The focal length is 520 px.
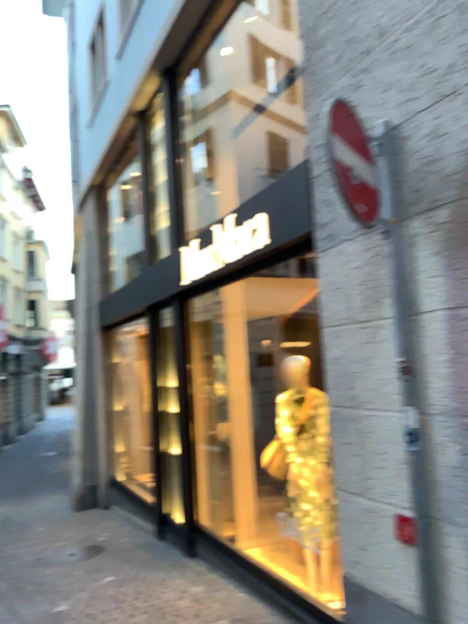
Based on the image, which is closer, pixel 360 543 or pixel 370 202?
pixel 370 202

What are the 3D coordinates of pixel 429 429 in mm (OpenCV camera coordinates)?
(834, 526, 2230)

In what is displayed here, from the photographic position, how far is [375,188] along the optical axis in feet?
8.09

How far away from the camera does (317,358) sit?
4262 millimetres

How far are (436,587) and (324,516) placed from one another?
2.54 ft

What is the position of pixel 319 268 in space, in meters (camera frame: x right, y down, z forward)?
(0.49, -0.21, 2.95)

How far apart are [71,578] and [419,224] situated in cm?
425

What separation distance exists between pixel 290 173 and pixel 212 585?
128 inches

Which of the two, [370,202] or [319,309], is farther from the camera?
[319,309]

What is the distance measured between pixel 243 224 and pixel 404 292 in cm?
167

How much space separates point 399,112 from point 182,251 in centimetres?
281

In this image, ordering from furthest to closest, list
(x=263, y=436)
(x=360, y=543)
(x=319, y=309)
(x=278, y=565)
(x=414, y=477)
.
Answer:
(x=263, y=436), (x=278, y=565), (x=319, y=309), (x=360, y=543), (x=414, y=477)

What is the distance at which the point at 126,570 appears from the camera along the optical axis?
4.64m

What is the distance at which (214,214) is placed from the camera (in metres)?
4.78

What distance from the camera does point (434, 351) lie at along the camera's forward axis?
2213 mm

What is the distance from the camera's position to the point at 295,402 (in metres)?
4.44

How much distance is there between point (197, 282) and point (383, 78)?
8.06ft

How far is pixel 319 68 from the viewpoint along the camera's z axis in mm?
2934

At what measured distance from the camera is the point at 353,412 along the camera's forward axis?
2695mm

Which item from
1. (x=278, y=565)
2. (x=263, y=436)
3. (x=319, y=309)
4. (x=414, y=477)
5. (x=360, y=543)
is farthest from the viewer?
(x=263, y=436)

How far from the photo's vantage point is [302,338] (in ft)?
14.5

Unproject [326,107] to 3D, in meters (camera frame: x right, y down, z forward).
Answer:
(0.51, -1.07, 2.84)
